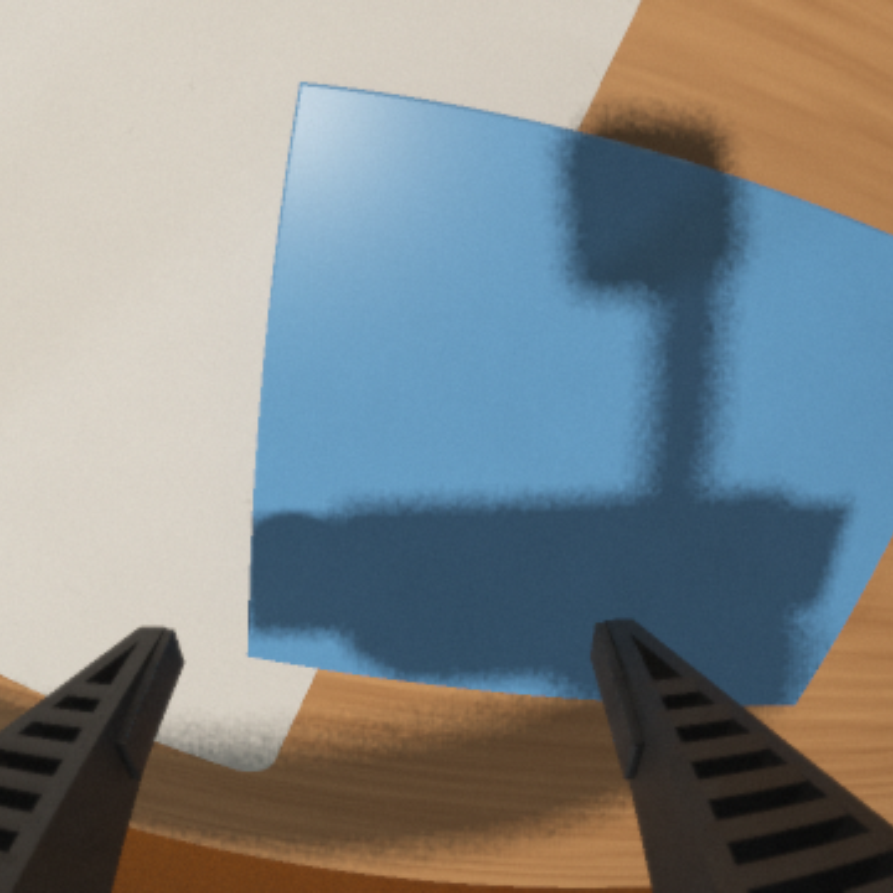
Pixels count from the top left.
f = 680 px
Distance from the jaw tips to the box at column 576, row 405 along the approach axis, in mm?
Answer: The gripper's remaining advance to be level with the box at column 576, row 405 is 56 mm.
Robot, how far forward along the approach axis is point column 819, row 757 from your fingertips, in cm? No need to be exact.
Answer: The along-axis distance from the fingertips to point column 819, row 757 works out to 8 cm.
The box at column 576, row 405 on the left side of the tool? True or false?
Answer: false
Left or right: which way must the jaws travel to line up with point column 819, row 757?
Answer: Relative to the end effector, point column 819, row 757 falls on the right.
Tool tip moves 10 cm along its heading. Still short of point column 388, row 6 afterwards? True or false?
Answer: false
